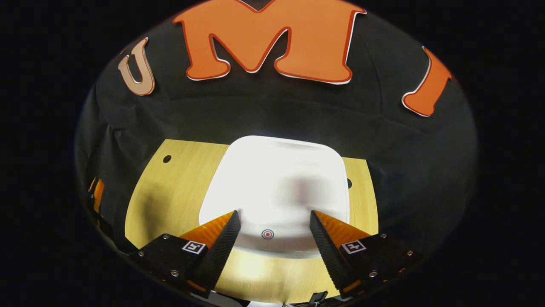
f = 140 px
The range from the camera to pixel (328, 218) is 0.122 m.
In camera coordinates, pixel (211, 160) has a depth of 0.439 m.
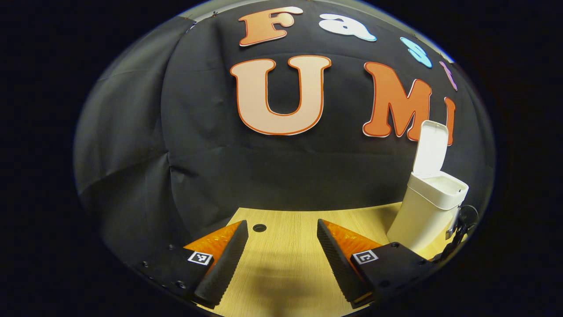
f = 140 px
The range from the camera to pixel (355, 127) is 0.421 m.
In camera coordinates, pixel (323, 120) has a depth of 0.433 m.
